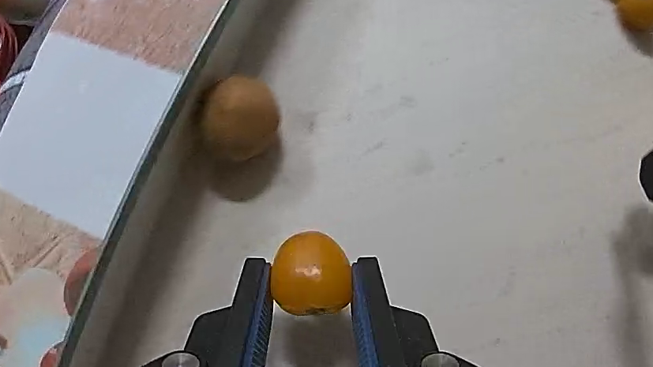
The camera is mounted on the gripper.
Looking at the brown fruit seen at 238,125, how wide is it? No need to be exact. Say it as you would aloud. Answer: twenty-three millimetres
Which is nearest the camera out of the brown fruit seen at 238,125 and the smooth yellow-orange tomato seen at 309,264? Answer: the smooth yellow-orange tomato
